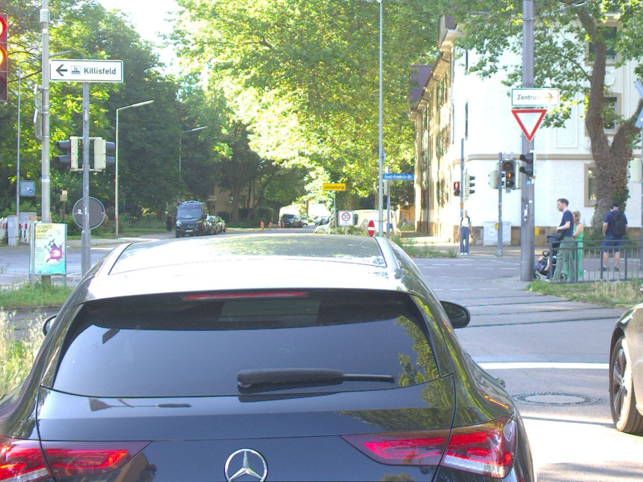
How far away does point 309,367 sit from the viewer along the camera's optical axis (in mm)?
3889

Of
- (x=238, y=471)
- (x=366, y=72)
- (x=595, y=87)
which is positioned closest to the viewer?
(x=238, y=471)

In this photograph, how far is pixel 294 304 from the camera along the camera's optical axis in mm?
4093

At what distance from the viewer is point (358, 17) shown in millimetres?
63322

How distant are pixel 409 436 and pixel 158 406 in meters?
0.68

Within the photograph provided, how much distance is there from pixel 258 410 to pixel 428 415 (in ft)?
1.56

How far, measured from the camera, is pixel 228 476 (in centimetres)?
355

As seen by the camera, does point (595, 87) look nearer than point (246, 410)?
No

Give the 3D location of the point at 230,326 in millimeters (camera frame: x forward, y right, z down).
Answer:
(4097, -270, 254)

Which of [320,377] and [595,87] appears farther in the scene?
[595,87]

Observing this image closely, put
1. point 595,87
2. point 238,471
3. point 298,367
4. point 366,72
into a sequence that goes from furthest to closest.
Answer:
point 366,72 > point 595,87 > point 298,367 > point 238,471

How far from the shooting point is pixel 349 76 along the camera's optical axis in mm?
61689

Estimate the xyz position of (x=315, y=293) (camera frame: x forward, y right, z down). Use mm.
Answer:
(4107, -18, 156)

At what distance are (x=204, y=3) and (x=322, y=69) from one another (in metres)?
6.56

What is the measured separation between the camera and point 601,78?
47086 mm

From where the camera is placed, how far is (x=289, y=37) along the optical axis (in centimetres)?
6144

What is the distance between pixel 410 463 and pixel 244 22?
207ft

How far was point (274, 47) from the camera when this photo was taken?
67.5 metres

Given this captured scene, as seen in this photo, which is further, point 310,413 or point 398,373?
point 398,373

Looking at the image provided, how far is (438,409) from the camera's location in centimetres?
388

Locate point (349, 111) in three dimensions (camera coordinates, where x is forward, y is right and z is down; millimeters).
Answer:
(61994, 1277, -5803)

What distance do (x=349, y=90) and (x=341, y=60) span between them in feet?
10.2

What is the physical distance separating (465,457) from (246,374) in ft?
2.07
